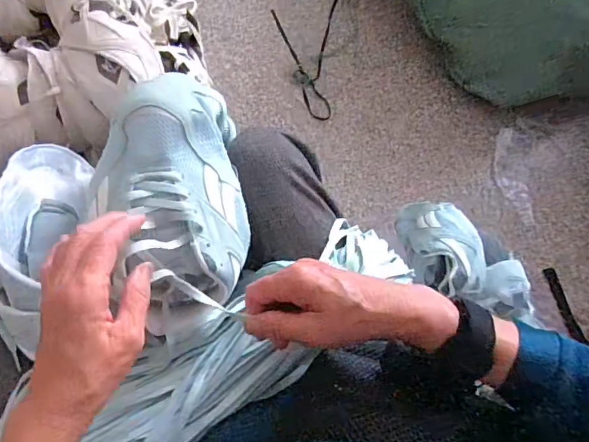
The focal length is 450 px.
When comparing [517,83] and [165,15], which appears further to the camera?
[517,83]

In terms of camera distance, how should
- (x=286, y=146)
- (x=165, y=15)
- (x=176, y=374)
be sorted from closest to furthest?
1. (x=176, y=374)
2. (x=286, y=146)
3. (x=165, y=15)

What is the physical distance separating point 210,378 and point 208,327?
0.05 m

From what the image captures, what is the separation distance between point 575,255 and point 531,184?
174mm

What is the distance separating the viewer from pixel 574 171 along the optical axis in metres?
1.06

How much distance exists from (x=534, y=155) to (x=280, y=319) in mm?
932

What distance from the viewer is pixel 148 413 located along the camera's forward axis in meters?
0.39

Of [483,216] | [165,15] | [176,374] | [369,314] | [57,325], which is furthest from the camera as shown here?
[483,216]

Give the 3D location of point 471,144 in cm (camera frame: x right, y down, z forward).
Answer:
(40.2, -17.7, 108.1)

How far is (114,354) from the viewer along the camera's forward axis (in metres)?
0.29

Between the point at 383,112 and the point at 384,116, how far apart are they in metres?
0.01

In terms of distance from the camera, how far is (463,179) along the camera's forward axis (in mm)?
1053

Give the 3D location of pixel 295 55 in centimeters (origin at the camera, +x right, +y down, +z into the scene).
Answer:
(-0.1, -41.7, 112.6)

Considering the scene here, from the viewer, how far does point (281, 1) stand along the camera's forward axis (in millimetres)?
1175

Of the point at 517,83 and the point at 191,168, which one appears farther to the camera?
the point at 517,83

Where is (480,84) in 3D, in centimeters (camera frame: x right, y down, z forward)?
(42.7, -31.9, 108.5)

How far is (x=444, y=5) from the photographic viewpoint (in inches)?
41.09

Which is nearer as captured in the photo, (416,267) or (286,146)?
(286,146)

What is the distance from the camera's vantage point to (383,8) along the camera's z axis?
1.19 m

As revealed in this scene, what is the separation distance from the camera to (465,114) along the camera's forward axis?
1.09 metres

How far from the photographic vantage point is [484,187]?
3.461ft

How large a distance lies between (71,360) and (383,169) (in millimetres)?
863

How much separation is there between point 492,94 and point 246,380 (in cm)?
94.6
